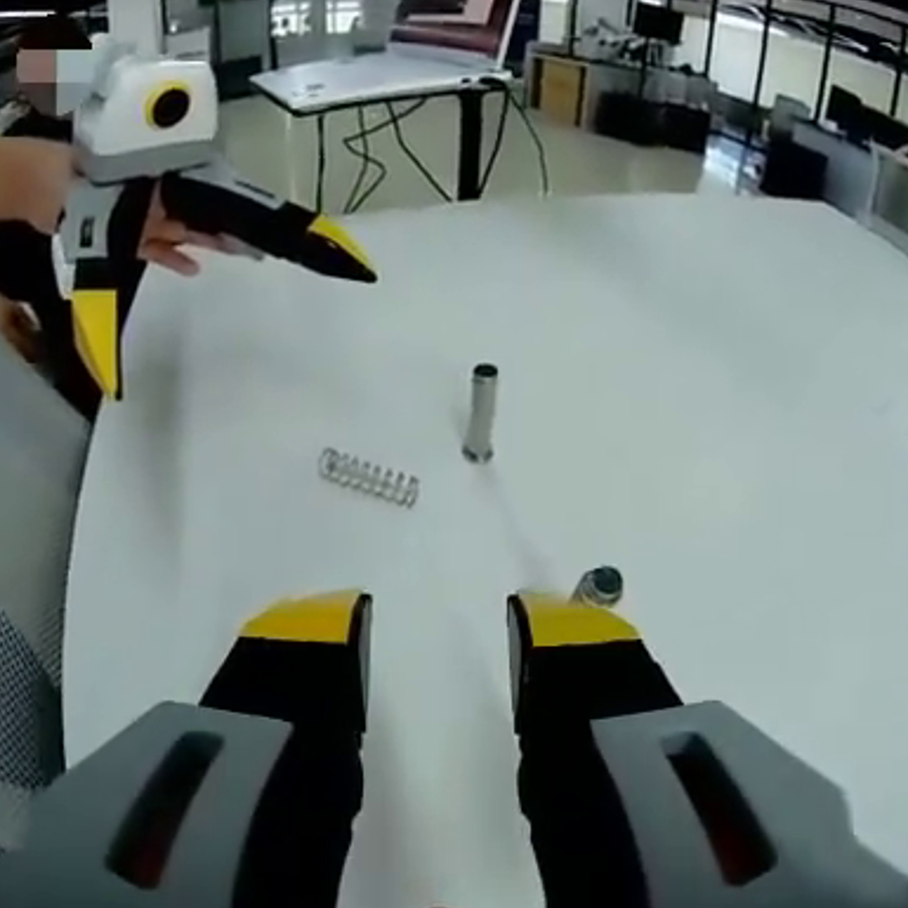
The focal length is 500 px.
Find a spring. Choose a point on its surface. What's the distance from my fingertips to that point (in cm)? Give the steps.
Where the fingertips would meet: at (438, 623), depth ≈ 12.5 cm
Spring: at (387, 484), depth ≈ 25.8 cm
Forward = object depth - fingertip depth = 25.8 - 12.5 = 13.3 cm
Right of the fingertips ≈ -2.2 cm
Down from the fingertips ≈ -1.5 cm
Straight-line distance = √(forward² + right² + down²) = √(13.3² + (-2.2)² + (-1.5)²) = 13.6 cm
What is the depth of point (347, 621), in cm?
9.6
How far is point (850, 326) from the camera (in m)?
0.441
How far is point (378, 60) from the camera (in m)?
0.626
